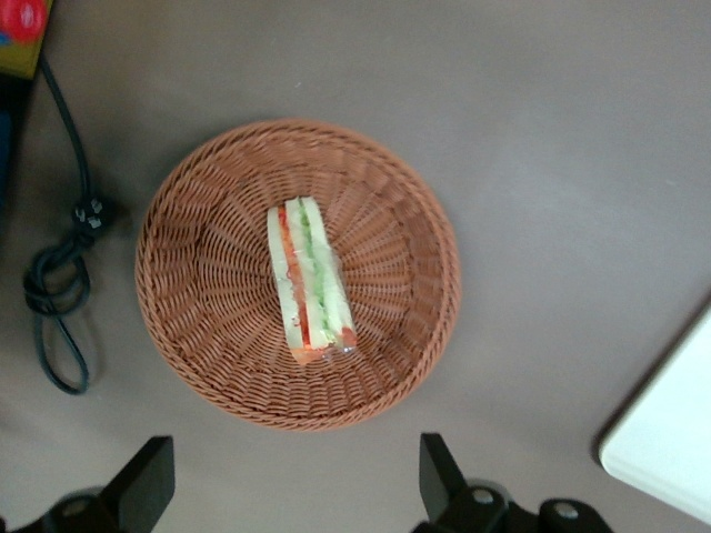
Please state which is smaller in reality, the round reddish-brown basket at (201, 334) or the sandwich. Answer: the sandwich
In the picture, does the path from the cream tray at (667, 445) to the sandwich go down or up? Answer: up
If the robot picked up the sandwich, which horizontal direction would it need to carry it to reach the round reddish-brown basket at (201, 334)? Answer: left
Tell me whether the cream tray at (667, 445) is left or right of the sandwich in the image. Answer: right
